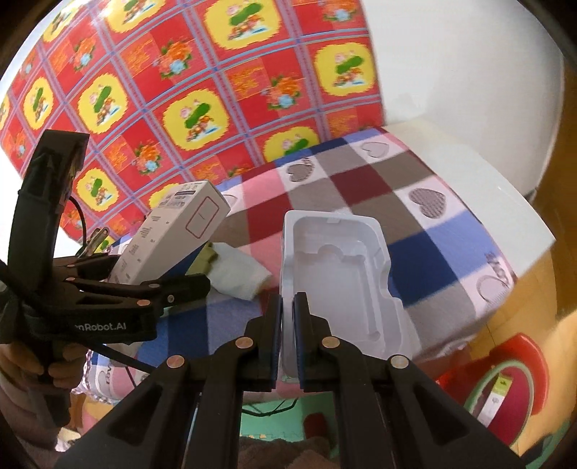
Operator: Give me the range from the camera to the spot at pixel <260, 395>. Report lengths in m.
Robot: 0.186
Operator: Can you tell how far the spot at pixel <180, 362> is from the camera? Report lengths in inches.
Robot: 2.4
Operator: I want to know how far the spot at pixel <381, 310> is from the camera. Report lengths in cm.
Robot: 13.0
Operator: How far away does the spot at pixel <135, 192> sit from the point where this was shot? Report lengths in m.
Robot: 0.408
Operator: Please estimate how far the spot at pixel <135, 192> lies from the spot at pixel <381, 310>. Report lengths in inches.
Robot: 20.4
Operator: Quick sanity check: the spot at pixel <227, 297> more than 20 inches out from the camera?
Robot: no
